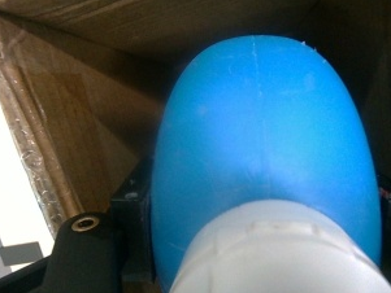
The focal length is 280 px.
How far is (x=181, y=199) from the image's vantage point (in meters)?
0.08

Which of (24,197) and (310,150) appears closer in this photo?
(310,150)

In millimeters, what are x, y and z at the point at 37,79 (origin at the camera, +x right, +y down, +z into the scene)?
(-41, -17, 77)

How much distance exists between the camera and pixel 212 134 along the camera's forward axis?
0.07 metres

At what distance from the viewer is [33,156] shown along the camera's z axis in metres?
0.07

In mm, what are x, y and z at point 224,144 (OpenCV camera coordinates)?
(8, 0, 72)

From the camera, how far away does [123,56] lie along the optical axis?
0.414ft

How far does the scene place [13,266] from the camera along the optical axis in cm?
31.4

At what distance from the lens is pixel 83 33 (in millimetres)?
94

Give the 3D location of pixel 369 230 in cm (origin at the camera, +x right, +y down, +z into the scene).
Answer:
(4.6, 2.2, 7.0)

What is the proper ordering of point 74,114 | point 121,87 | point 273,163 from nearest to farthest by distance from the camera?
point 273,163, point 74,114, point 121,87

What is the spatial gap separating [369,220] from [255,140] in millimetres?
38

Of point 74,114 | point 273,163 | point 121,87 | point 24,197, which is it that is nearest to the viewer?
point 273,163

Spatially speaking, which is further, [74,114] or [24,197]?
[24,197]

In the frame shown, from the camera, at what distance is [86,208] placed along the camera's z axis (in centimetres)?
7.6

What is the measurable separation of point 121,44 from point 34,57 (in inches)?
1.77

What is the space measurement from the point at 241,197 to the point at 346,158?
3.1 centimetres

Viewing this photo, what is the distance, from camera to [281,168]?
68 mm

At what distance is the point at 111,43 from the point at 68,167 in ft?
0.18

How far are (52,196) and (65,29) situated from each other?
0.162 ft

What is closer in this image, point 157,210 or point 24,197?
point 157,210

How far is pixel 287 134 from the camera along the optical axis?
71 millimetres
